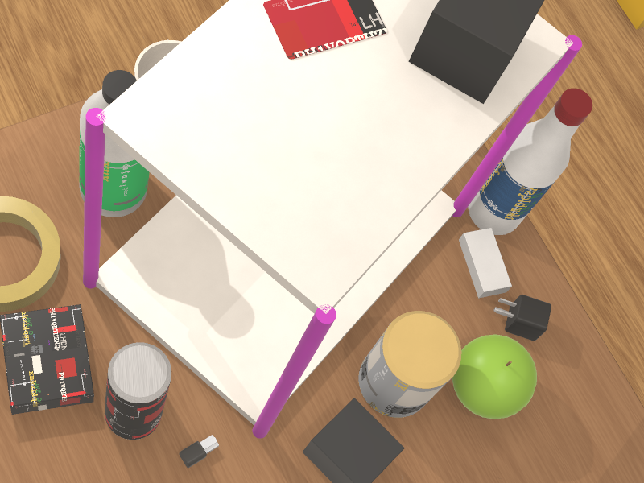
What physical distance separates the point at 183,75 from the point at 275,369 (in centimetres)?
36.1

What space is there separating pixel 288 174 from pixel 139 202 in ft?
1.163

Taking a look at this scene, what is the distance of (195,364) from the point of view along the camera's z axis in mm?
1131

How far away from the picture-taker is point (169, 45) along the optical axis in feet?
3.783

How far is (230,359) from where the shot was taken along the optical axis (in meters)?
1.140

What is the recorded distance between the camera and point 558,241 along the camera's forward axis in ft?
6.832

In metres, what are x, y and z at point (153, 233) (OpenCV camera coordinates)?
(-0.166, -0.008, 1.176)

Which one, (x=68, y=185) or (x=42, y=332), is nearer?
(x=42, y=332)

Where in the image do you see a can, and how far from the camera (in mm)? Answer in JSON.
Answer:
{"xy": [136, 390], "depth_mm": 988}

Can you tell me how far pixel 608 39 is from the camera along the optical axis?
227.8 centimetres

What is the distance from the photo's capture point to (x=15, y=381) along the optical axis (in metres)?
1.078

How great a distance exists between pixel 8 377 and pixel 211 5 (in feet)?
3.928

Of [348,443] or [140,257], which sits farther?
[140,257]

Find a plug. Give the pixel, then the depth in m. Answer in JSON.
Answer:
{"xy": [526, 316], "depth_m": 1.190}

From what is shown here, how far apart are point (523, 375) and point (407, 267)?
6.91 inches

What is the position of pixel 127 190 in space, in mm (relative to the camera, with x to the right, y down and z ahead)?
(-186, -49, 1140)

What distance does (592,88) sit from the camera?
222.6cm

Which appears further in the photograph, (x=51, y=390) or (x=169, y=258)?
(x=169, y=258)

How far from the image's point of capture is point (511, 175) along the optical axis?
3.802 ft
